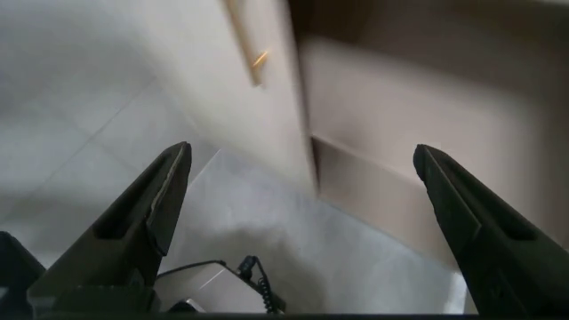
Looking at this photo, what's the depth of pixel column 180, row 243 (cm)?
90.5cm
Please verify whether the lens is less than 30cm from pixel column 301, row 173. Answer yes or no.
no
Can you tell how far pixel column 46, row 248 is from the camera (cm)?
68.9cm
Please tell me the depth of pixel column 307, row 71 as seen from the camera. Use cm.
57.3cm
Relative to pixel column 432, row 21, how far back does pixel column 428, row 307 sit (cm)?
15.6cm
